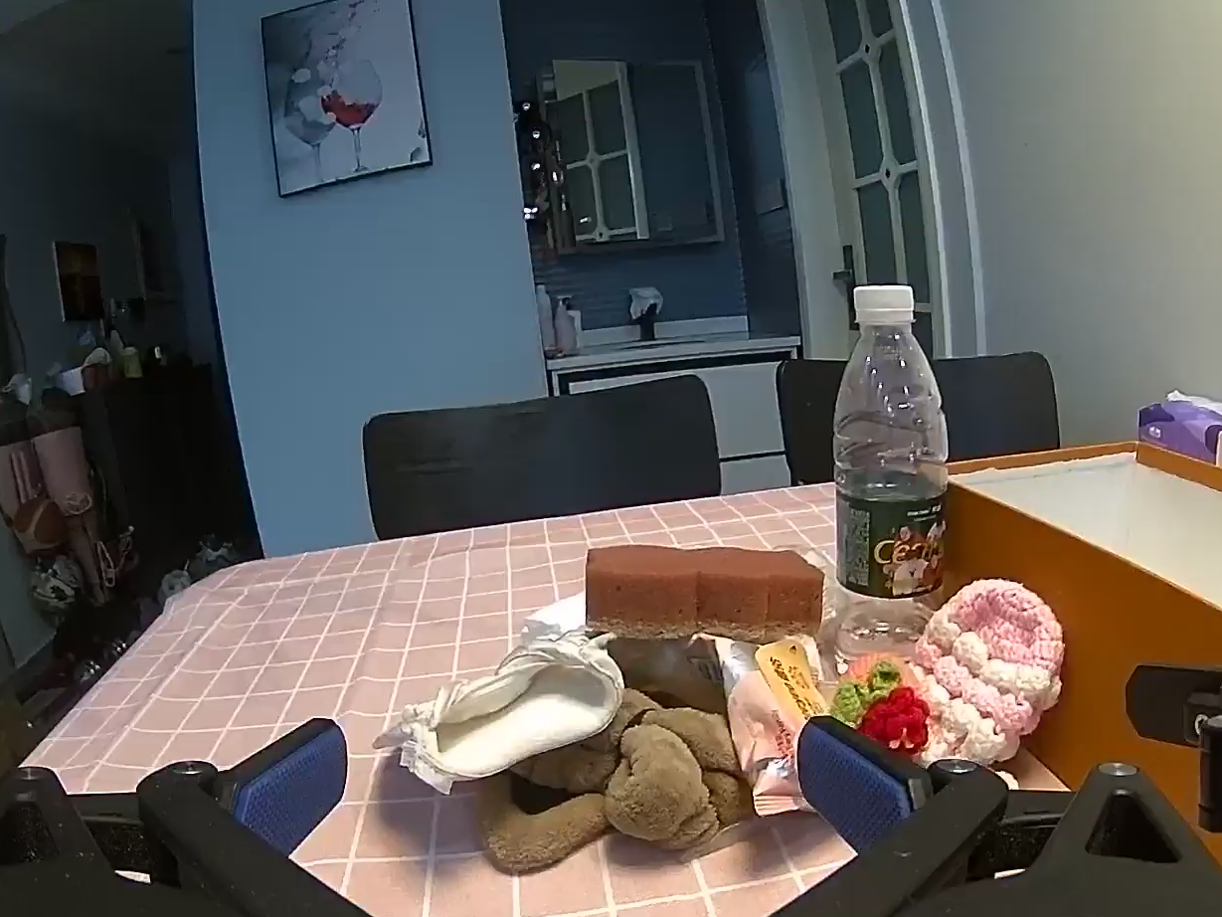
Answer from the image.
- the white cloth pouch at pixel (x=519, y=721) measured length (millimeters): 98
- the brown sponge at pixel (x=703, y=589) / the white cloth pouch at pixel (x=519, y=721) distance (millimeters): 107
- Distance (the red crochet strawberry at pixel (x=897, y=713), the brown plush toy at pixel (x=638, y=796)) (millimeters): 119
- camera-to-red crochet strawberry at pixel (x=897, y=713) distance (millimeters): 299
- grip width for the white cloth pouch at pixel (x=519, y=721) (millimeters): 41
